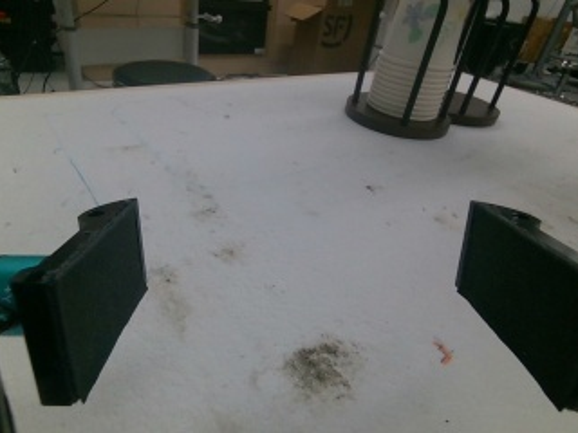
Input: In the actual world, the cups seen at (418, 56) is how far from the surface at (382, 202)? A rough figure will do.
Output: 17 centimetres
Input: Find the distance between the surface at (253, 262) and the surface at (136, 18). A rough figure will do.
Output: 189 centimetres
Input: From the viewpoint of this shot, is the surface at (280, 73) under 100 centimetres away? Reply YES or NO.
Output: NO
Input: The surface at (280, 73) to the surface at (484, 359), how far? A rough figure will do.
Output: 282 centimetres
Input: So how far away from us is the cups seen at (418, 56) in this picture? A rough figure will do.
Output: 35 centimetres
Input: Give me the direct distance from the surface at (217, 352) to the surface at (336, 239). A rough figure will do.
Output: 10 centimetres
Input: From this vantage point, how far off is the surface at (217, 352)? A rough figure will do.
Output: 15 centimetres
